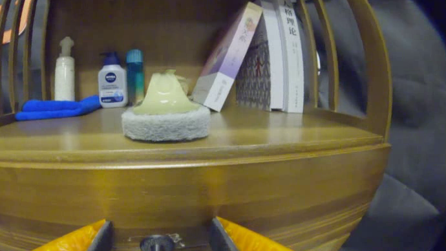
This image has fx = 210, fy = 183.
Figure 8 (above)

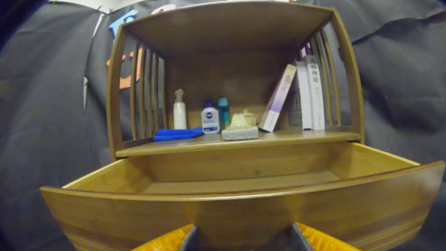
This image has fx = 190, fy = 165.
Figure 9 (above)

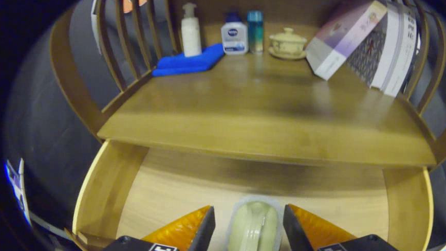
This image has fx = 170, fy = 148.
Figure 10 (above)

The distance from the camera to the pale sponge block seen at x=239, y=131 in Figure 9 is 356mm.
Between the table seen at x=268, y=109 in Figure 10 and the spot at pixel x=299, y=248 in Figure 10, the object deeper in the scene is the table seen at x=268, y=109 in Figure 10.
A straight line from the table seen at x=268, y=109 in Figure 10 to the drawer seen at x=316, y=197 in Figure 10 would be 167mm long.
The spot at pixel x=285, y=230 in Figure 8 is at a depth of 165mm.
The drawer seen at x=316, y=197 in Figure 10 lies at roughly 196mm from the camera.
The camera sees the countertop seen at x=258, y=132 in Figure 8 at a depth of 185mm.
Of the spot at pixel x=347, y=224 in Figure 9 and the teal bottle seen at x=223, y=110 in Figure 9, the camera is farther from the teal bottle seen at x=223, y=110 in Figure 9.
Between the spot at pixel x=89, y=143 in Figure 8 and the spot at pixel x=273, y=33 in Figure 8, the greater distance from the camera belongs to the spot at pixel x=273, y=33 in Figure 8.
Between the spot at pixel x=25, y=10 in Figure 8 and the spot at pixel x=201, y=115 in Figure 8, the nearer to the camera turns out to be the spot at pixel x=201, y=115 in Figure 8.
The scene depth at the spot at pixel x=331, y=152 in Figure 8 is 161mm.
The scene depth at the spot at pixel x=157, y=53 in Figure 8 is 433mm.
